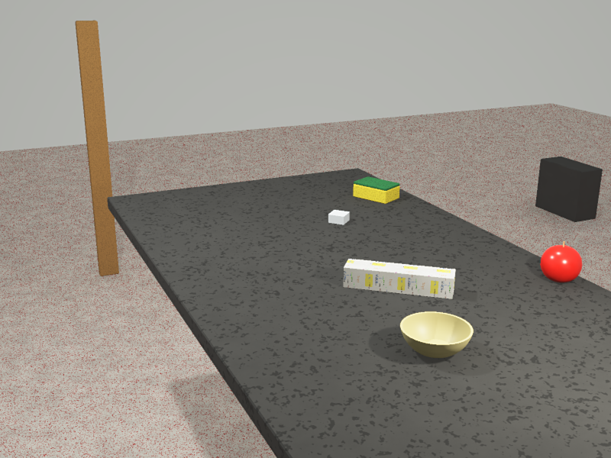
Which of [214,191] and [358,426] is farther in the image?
[214,191]

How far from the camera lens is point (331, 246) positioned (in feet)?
4.803

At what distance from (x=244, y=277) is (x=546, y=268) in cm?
52.9

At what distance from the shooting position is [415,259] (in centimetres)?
140.5

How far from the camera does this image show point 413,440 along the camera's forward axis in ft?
2.842

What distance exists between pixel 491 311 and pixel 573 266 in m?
0.189

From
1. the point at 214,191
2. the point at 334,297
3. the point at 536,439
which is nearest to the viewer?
the point at 536,439

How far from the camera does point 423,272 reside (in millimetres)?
1246

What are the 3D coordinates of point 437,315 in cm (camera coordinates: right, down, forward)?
(19.6, 12.9, 110.3)

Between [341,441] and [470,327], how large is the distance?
29.5 cm

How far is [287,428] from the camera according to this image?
0.886 metres

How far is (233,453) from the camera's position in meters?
2.018

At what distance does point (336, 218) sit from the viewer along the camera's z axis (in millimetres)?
1593

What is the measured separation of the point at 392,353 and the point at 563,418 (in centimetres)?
25.0

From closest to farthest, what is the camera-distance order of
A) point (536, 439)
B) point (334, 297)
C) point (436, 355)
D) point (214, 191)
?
1. point (536, 439)
2. point (436, 355)
3. point (334, 297)
4. point (214, 191)

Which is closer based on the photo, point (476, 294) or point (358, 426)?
point (358, 426)

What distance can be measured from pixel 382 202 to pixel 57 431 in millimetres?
1156

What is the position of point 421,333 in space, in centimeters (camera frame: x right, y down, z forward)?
(17.1, 15.4, 109.6)

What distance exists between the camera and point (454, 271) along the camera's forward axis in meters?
1.250

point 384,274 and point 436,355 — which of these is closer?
point 436,355

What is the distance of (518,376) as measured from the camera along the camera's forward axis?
1.002 metres

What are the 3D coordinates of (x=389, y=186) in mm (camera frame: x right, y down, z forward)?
(196, -99, 1734)

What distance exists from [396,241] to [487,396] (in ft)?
1.885
